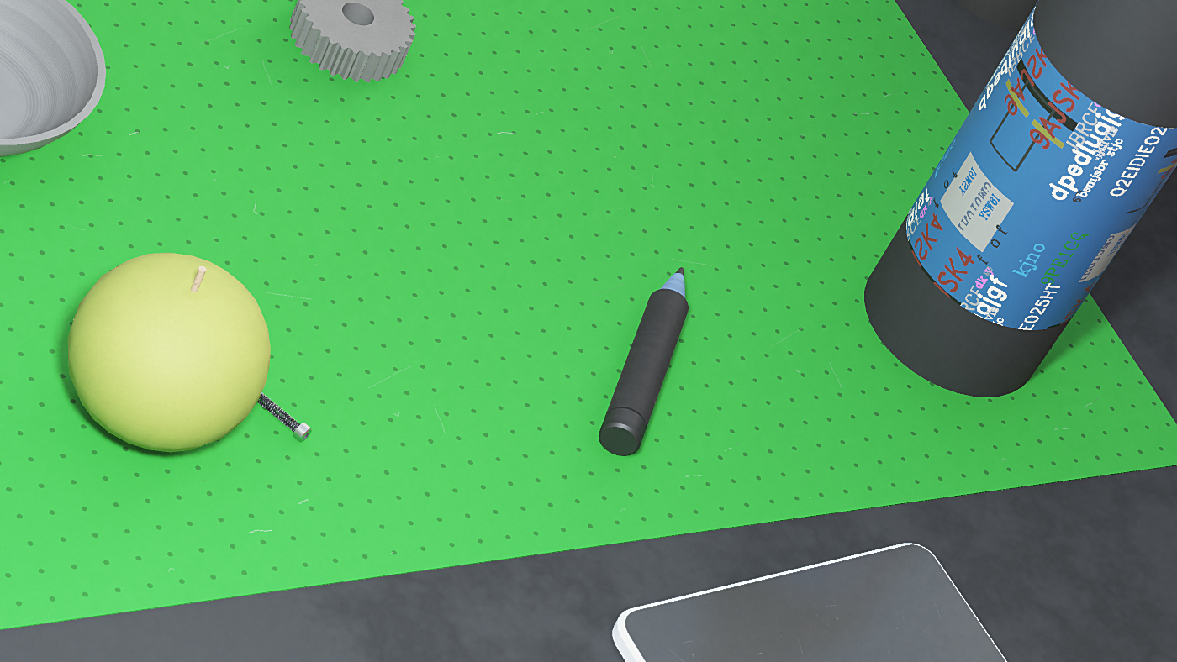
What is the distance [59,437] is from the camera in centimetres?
102.5

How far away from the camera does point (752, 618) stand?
1.072m

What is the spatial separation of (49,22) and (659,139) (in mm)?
257

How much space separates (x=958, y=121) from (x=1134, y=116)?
0.227 m

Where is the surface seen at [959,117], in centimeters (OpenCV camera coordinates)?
(16.0, -9.2, 133.2)

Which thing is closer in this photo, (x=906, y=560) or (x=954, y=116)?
(x=906, y=560)

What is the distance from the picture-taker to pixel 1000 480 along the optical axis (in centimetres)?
118.1

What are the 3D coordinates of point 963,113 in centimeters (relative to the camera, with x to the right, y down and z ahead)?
(16.2, -9.4, 133.5)

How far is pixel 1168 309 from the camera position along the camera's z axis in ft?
4.245

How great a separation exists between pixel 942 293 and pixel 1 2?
371mm

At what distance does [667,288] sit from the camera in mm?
1166

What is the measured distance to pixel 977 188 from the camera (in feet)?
3.787

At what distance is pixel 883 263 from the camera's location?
121.6 cm

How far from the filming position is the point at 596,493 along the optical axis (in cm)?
109.8

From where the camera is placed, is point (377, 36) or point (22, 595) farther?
point (377, 36)

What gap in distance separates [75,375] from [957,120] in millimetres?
470

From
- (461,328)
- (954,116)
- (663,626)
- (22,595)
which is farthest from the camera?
(954,116)

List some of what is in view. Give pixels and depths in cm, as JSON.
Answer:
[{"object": "bolt", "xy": [286, 418], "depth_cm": 106.1}]
